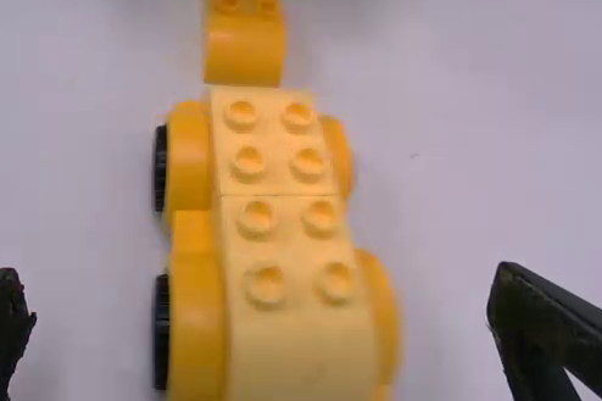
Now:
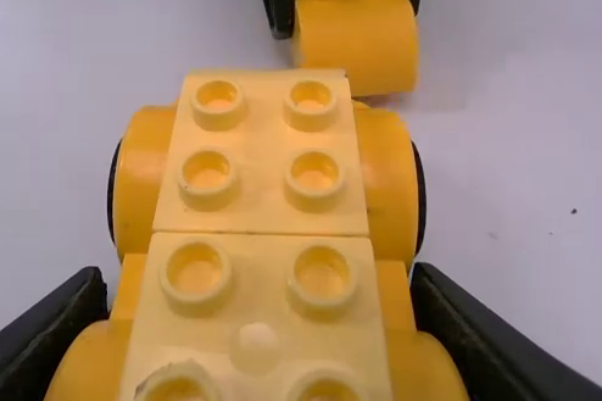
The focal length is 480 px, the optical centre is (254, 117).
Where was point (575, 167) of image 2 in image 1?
[426, 141]
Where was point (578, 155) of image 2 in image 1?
[428, 134]
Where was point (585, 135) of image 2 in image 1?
[433, 122]
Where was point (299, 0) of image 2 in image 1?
moved
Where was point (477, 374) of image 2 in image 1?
on the gripper
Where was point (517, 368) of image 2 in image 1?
on the gripper
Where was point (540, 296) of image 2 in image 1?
[401, 215]
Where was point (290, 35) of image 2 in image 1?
moved
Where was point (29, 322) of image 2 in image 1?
on the gripper
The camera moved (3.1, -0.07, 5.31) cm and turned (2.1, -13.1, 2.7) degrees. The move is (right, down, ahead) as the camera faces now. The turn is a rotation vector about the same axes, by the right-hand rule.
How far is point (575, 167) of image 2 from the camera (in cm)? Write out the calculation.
Match in image 1: (426, 141)
Lens distortion: small
Corrected for the turn = (426, 141) rotated by (-2.1, 13.1, -2.7) degrees = (566, 151)
Parallax in y = 151 - 167 = -16 px
Pixels from centre = 151 - 117 = 34 px
Depth = (focal length · move down - pixels from centre · move ahead) / parallax = (480 · (-0.07) - 34 · 5.31) / (-16) = (-33.6 - 180.54) / (-16) = -214.14 / (-16) = 13.4 cm
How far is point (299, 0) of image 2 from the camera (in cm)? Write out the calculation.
Match in image 1: it moved, so can't triangulate
Estimated depth ≈ 13.8 cm
